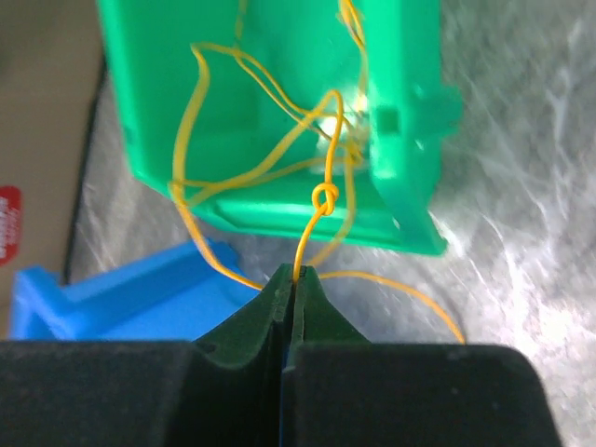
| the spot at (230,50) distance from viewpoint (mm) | 198 |
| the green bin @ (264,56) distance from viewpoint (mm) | 209 |
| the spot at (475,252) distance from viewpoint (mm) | 182 |
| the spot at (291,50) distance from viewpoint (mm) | 202 |
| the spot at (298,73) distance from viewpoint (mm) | 203 |
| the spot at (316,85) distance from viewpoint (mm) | 200 |
